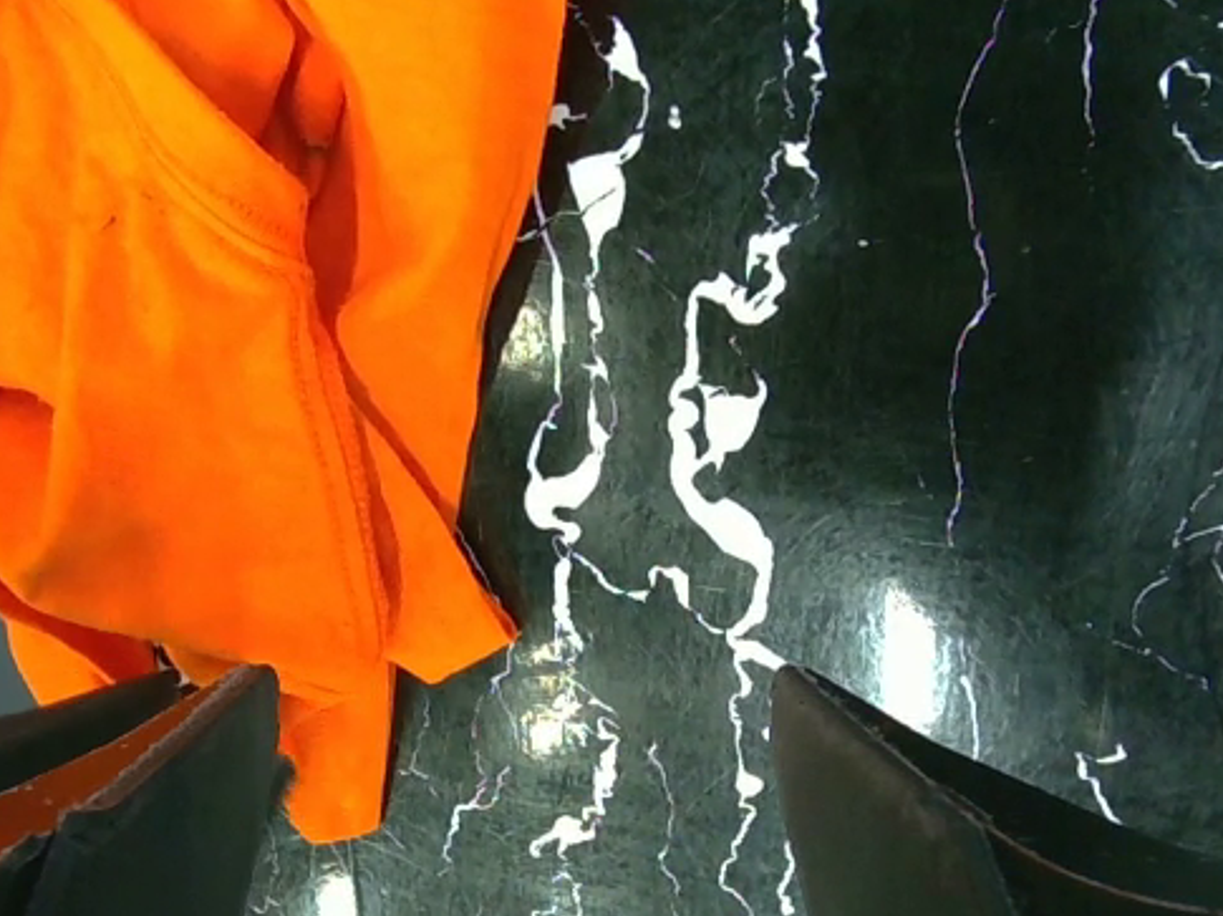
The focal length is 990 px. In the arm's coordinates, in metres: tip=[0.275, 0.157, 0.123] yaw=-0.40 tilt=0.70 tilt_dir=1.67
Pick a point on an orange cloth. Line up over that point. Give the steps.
Orange cloth: pixel (114, 243)
Spot straight below the gripper: (691, 529)
Gap right in the picture ≈ -0.118 m
Gap up in the picture ≈ 0.069 m
Picture right, in the arm's axes = (cos(yaw), sin(yaw)) = (cos(-0.40), sin(-0.40)) = (0.921, -0.389)
Picture up, in the arm's axes = (-sin(yaw), cos(yaw)) = (0.389, 0.921)
Move = gap right · picture right + gap up · picture up = -0.118 · (0.921, -0.389) + 0.069 · (0.389, 0.921) = (-0.082, 0.109) m
Target = tip + move = (0.275, 0.157) + (-0.082, 0.109) = (0.193, 0.266) m
Length of the move = √((-0.082)² + 0.109²) = 0.136 m
Lined up before moving (within 0.02 m)? 0.136 ≥ 0.02, so no
